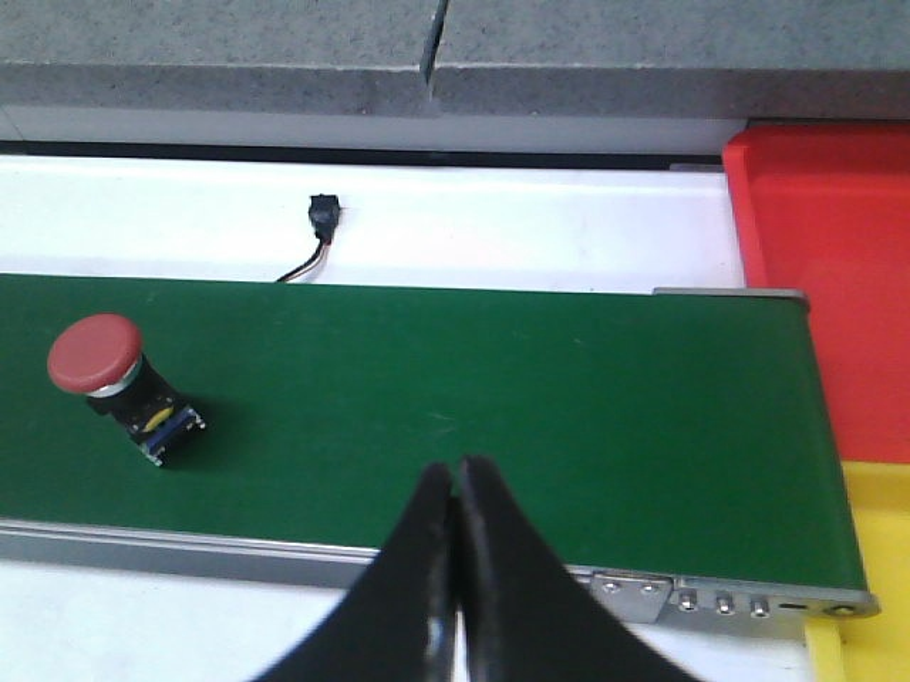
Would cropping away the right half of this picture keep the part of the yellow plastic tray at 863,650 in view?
no
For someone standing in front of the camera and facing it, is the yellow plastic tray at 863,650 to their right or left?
left
